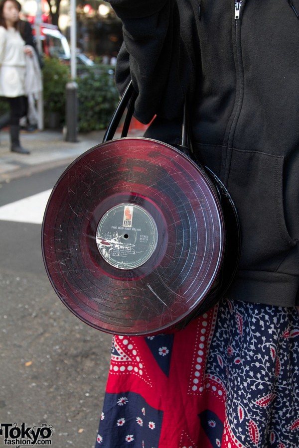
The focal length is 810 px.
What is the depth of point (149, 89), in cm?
132.4
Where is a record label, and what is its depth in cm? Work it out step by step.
Pixel: (126, 236)
Edge pixels: (123, 269), (130, 203)
Size in pixels = sqrt((130 - 123)**2 + (269 - 203)**2) = 66 px
True size ~ 10.4 cm
Depth = focal length * true size / size in pixels = 810 * 10.4 / 66 = 127.6 cm
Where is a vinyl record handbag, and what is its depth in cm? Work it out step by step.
Pixel: (139, 234)
Edge pixels: (127, 86), (155, 333)
Size in pixels = sqrt((155 - 127)**2 + (333 - 86)**2) = 249 px
True size ~ 39.4 cm
Depth = focal length * true size / size in pixels = 810 * 39.4 / 249 = 128.2 cm
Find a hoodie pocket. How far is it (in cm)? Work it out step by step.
Pixel: (259, 208)
Edge pixels: (252, 152), (267, 270)
Size in pixels = sqrt((267 - 252)**2 + (270 - 152)**2) = 119 px
True size ~ 20.0 cm
Depth = focal length * true size / size in pixels = 810 * 20.0 / 119 = 136.1 cm
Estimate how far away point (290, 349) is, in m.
1.39
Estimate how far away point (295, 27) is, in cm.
128.8
